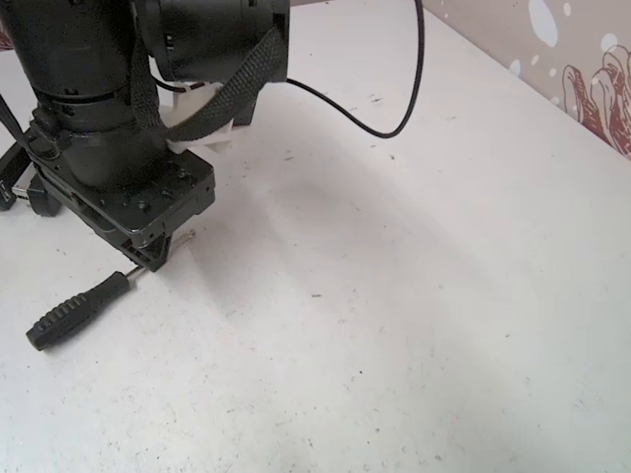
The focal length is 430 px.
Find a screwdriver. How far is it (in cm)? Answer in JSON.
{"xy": [82, 307], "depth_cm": 30.0}
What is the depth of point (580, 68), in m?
0.546
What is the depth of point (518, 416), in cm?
30.1
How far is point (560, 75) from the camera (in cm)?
56.6
